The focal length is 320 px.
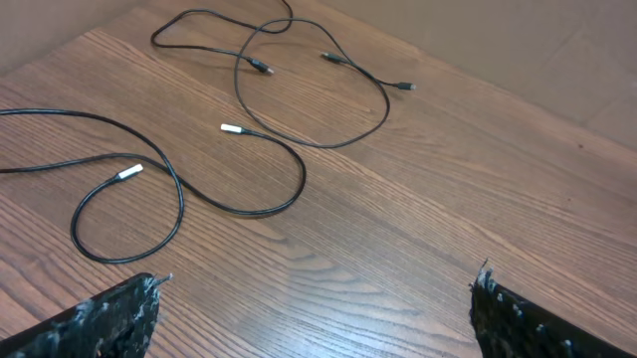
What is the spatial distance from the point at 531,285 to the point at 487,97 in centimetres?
38.3

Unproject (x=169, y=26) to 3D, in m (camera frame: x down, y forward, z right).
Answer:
(-0.275, 0.574, -0.269)

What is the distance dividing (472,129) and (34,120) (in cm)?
67.1

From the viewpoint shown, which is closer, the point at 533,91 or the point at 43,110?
the point at 43,110

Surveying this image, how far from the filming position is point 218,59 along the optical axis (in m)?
0.553

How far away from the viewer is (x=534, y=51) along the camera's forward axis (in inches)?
24.15

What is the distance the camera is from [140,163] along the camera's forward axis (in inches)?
16.34

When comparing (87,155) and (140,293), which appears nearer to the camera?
(140,293)

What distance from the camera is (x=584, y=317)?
1.389 ft

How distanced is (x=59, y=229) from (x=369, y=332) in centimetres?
36.1

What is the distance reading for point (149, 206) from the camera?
38.6 cm

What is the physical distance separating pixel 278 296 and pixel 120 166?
0.844ft

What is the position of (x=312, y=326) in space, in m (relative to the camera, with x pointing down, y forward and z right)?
(0.160, 0.350, -0.008)

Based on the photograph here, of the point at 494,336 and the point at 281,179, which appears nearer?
the point at 494,336

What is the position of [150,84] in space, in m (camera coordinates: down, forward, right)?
(-0.147, 0.491, -0.258)

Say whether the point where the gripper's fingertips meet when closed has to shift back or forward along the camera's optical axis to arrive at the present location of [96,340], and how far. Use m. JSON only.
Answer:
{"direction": "back", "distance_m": 0.026}

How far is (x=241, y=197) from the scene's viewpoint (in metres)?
0.418

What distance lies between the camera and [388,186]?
0.476 meters

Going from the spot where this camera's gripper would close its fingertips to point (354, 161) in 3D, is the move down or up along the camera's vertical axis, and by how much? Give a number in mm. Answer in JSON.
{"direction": "up", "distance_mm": 61}

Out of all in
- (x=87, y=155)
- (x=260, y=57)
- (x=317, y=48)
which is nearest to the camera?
(x=87, y=155)

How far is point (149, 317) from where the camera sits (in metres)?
0.091

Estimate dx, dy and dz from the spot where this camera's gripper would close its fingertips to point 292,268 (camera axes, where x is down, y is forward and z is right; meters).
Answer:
(0.070, 0.286, -0.032)

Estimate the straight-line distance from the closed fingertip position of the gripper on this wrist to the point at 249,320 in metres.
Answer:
0.281

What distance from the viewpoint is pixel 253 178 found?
17.20 inches

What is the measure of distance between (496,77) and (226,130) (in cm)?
56.6

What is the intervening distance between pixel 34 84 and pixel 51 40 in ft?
0.334

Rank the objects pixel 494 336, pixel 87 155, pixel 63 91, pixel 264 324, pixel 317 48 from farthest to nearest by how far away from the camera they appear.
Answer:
pixel 317 48
pixel 63 91
pixel 87 155
pixel 264 324
pixel 494 336
